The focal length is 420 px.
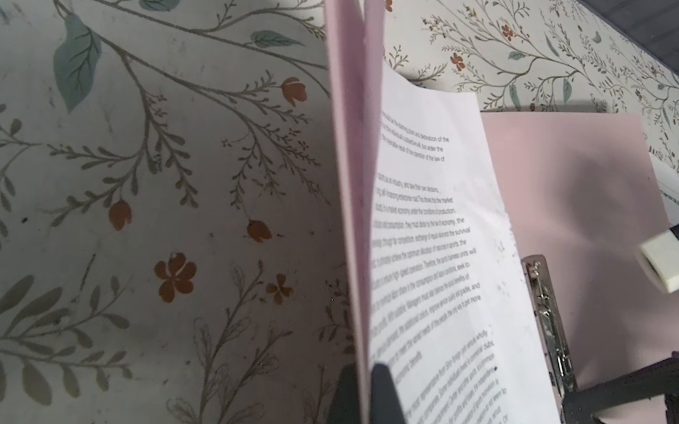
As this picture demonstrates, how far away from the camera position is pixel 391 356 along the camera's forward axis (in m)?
0.14

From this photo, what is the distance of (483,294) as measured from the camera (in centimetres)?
22.5

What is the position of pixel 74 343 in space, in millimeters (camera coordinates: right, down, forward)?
(-90, 41, 160)

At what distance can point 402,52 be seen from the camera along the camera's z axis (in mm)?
280

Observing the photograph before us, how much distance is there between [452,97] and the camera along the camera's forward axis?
0.25 m

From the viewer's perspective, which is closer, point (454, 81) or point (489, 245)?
point (489, 245)

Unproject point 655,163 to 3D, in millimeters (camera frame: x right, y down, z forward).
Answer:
(367, -53, 469)

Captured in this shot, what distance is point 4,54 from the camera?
16.1cm

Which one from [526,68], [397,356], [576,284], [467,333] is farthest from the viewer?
[526,68]

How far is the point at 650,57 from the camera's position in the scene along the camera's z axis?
21.80 inches

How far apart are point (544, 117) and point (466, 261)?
19.3 centimetres

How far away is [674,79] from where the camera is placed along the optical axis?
1.937 ft

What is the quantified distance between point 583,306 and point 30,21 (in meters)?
0.37

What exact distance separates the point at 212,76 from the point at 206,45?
0.051 feet

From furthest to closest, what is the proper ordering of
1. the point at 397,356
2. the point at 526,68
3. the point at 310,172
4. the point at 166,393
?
the point at 526,68 > the point at 310,172 > the point at 166,393 > the point at 397,356

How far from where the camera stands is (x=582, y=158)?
0.36 meters

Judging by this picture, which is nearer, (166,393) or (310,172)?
(166,393)

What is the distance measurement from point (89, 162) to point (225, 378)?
0.314ft

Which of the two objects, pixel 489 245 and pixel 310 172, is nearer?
pixel 310 172

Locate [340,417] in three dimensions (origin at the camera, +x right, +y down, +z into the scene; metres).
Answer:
(0.001, 0.034, 0.083)

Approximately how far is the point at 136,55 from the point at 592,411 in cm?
31.6

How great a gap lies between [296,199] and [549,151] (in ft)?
0.78

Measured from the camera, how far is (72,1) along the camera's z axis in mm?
176
